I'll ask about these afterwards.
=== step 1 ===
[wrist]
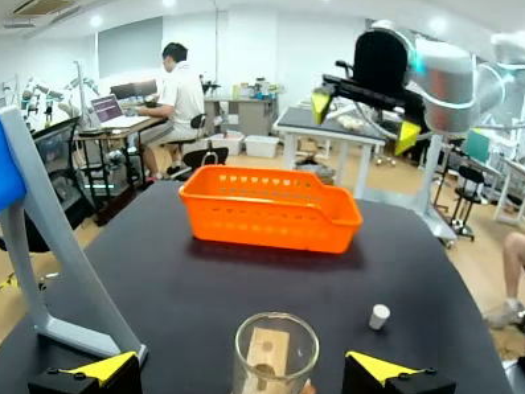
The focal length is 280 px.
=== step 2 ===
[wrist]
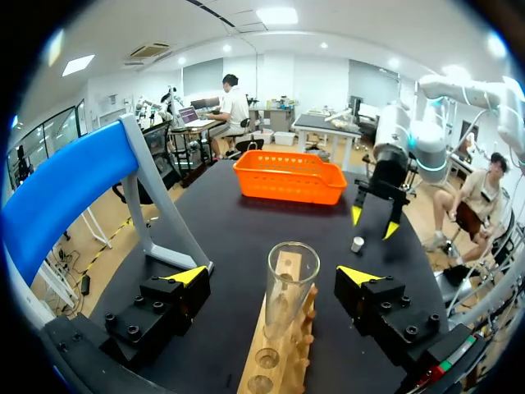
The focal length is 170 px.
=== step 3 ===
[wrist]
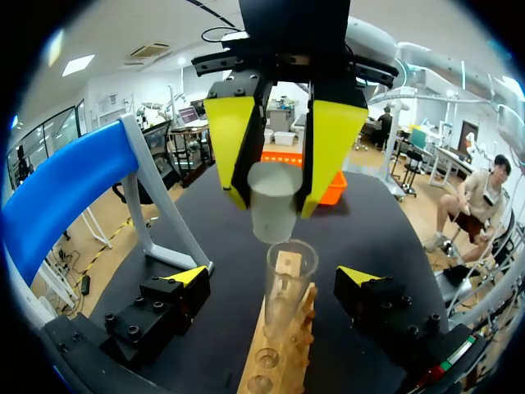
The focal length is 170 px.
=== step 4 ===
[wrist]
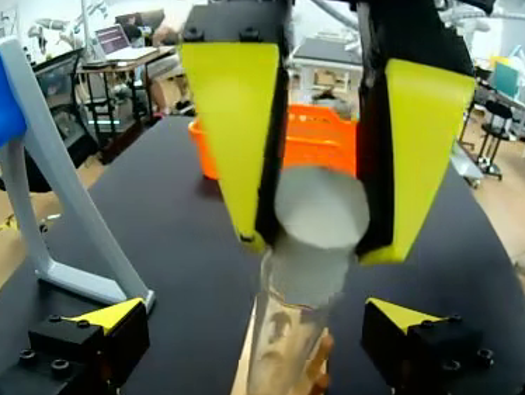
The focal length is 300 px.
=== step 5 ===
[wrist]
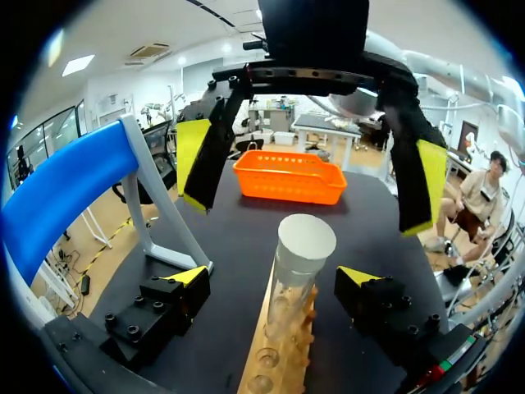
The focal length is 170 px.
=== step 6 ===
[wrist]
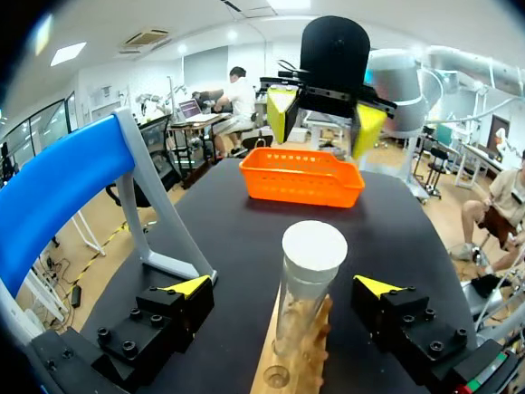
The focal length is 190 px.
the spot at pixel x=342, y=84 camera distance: 15.2 centimetres
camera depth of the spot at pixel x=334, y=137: 360.9 centimetres
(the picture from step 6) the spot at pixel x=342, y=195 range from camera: 41.3 centimetres
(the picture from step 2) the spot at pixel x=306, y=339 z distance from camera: 13.4 centimetres
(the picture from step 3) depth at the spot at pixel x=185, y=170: 211.3 centimetres
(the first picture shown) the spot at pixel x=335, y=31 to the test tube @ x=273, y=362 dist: 544.4 centimetres
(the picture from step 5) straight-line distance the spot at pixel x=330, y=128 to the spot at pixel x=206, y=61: 522.4 centimetres
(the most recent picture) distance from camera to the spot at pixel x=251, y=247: 34.7 centimetres
